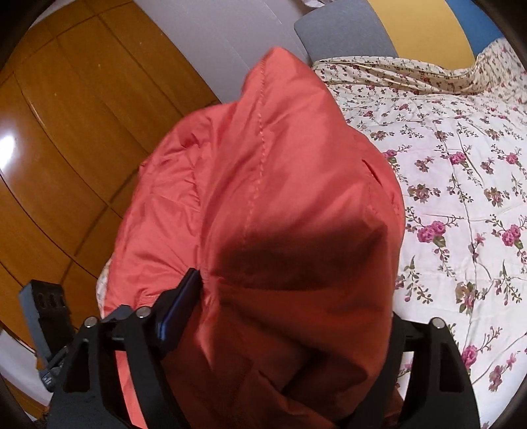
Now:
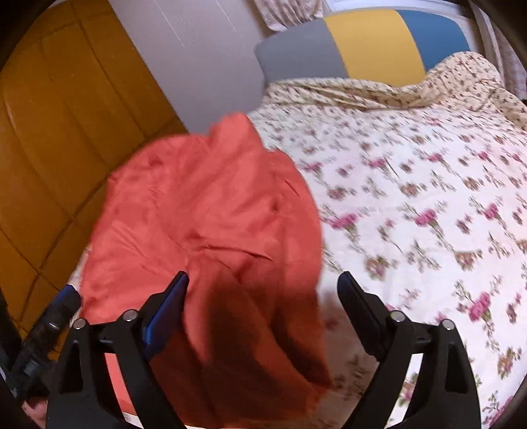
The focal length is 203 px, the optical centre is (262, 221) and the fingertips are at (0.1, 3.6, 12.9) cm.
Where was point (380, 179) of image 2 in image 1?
[463, 179]
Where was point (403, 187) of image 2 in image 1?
[488, 192]
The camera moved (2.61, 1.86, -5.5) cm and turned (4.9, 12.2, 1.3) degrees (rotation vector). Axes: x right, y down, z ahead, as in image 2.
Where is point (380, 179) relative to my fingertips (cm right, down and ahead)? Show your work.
Match in image 1: (463, 179)
Lens distortion: too large to triangulate
Depth ≈ 23.2 cm
Right of the camera ≈ 15.6 cm
Down from the camera ≈ -5.5 cm
From the fingertips = (right, down, depth) − fingertips = (15.6, -5.5, 23.2) − (0.1, 3.6, 12.9) = (15.5, -9.1, 10.3) cm
Is that point where the fingertips would close? no
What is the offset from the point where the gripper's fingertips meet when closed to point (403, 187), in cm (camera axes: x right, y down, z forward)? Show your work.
Match in image 1: (488, 192)
Lens distortion: too large to triangulate
Depth ≈ 20.8 cm
Right of the camera ≈ 17.8 cm
Down from the camera ≈ -4.3 cm
From the fingertips = (right, down, depth) − fingertips = (17.8, -4.3, 20.8) − (0.1, 3.6, 12.9) = (17.7, -7.9, 7.9) cm
Is that point where the fingertips would close? no
